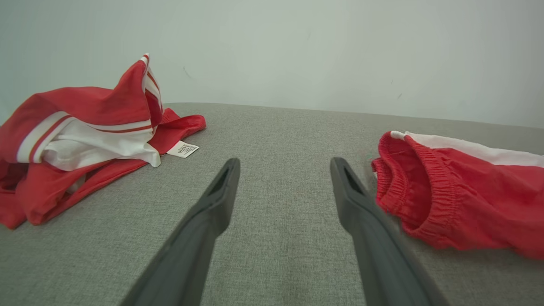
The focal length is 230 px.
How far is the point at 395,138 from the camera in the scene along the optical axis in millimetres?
221

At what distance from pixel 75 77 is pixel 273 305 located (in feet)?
2.46

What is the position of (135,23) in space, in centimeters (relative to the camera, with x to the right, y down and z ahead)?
(-32.3, -30.5, 52.1)

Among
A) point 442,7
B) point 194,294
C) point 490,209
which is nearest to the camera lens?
point 194,294

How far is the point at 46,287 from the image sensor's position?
0.541 ft

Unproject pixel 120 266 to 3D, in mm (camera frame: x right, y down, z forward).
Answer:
(-115, 87, 177)

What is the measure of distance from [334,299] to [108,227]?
19.4 cm

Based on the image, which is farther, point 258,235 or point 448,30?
point 448,30

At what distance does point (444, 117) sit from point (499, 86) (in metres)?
0.15

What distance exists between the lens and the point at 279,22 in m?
0.50

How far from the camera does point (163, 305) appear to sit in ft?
0.18

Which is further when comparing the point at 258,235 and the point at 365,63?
the point at 365,63

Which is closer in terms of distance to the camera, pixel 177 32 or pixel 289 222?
pixel 289 222

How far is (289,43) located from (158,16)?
12.14 inches

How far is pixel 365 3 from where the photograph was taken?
46.6 cm

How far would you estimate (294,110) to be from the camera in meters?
0.42

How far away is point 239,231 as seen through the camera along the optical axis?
0.20 meters

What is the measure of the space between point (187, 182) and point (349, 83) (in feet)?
1.54

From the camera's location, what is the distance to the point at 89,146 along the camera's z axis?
23.6 centimetres

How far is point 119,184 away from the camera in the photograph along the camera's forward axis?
0.24 meters

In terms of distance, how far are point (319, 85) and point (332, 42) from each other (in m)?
0.10

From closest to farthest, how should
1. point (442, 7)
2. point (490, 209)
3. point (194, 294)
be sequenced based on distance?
point (194, 294) < point (490, 209) < point (442, 7)

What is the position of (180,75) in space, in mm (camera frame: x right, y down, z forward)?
(-233, -198, 576)
